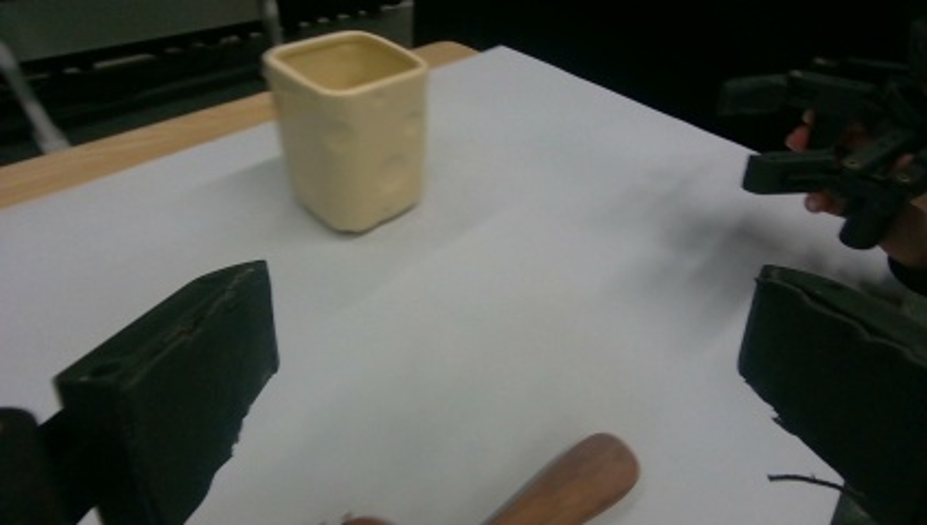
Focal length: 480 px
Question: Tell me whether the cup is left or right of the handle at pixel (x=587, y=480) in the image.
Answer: left

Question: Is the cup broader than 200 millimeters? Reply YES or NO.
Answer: NO

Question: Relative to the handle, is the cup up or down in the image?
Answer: up

